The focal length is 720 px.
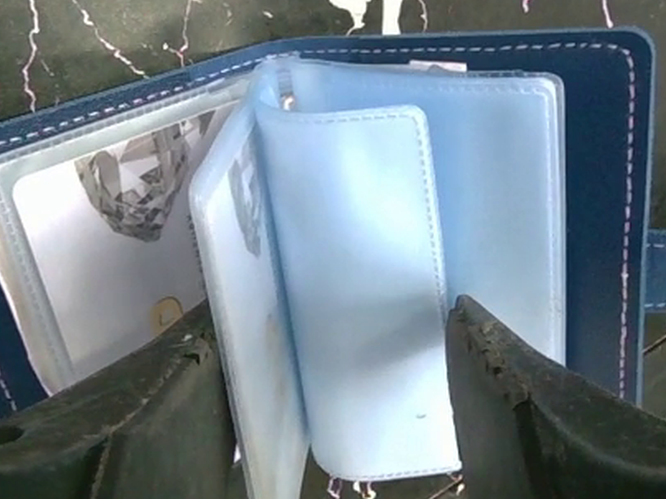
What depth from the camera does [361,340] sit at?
14.4 cm

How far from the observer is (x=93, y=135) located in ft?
0.435

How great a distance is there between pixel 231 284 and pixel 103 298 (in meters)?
0.038

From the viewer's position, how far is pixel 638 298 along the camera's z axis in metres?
0.139

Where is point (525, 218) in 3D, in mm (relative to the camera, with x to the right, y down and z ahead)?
(36, -6, 133)

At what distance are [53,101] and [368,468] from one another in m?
0.101

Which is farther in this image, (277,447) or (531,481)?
(277,447)

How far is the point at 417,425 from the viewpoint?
0.154 metres

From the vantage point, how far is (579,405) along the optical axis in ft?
0.281

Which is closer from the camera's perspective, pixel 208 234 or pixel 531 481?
pixel 531 481

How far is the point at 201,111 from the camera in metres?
0.145

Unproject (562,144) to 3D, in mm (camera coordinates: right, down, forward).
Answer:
(43, -20, 132)

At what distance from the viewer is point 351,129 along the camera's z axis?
125mm

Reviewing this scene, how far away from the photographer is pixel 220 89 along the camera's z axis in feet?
0.485

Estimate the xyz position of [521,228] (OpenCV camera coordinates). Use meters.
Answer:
(0.036, -0.004, 0.135)

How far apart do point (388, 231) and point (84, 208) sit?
2.22 inches

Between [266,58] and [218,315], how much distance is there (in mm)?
64

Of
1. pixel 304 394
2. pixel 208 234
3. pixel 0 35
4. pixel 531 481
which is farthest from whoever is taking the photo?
pixel 304 394

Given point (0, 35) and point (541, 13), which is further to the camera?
point (541, 13)

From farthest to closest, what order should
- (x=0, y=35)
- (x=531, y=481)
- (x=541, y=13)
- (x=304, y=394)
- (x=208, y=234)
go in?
(x=541, y=13)
(x=304, y=394)
(x=0, y=35)
(x=208, y=234)
(x=531, y=481)

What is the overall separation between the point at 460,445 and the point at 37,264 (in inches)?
3.28

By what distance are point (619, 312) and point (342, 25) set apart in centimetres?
8.9

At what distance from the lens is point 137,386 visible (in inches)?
3.71
